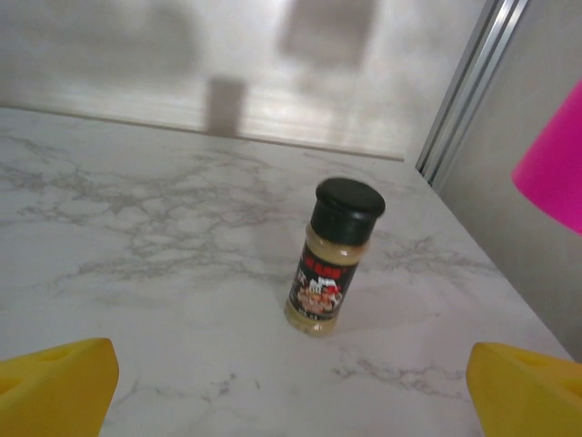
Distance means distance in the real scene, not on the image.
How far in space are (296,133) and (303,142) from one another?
0.02 metres

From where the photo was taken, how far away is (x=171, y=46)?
42.1 cm

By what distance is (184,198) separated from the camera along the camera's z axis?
35.2 centimetres

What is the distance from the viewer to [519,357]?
80 millimetres

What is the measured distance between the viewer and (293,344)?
0.791 ft

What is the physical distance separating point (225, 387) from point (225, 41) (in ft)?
1.26

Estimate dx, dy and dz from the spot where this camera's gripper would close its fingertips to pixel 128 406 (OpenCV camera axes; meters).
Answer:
(-0.087, 0.062, 0.095)

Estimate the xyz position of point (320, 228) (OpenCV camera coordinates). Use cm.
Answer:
(1.7, 0.4, 20.7)

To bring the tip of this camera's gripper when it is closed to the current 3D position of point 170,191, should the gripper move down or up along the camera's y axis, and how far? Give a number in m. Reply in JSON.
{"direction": "up", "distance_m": 0.066}

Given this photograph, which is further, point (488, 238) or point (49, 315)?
point (488, 238)

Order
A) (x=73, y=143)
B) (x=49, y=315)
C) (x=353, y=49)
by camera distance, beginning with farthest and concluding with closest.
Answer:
(x=353, y=49), (x=73, y=143), (x=49, y=315)

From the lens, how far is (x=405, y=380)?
236mm

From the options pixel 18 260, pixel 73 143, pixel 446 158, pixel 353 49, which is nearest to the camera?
pixel 18 260

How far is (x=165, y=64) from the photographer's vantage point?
43.2 cm

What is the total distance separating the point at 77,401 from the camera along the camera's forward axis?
0.08 meters

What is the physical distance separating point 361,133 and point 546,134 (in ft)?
1.22

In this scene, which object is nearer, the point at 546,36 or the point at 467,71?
the point at 546,36

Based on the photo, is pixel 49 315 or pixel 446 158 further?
pixel 446 158

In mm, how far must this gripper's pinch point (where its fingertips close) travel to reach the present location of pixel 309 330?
159

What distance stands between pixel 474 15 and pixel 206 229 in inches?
16.86

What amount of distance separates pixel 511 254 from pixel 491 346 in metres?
0.40

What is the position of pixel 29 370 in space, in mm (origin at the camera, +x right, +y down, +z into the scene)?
(-53, 31, 72)

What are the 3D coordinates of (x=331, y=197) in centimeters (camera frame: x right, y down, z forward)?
(2.2, -1.3, 19.8)

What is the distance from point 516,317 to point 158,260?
30.6cm

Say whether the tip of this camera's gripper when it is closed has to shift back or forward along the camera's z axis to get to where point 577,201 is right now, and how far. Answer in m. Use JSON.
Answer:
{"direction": "forward", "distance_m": 0.051}

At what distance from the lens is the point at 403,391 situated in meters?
0.23

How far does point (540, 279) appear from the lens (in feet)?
1.24
